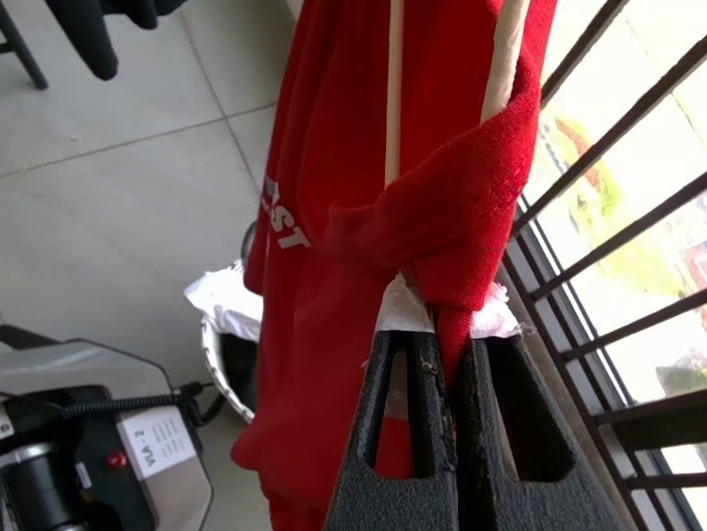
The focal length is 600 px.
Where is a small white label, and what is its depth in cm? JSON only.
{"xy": [160, 448], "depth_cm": 95.6}
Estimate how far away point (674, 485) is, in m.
0.989
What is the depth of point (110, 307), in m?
1.241
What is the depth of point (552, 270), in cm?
108.5
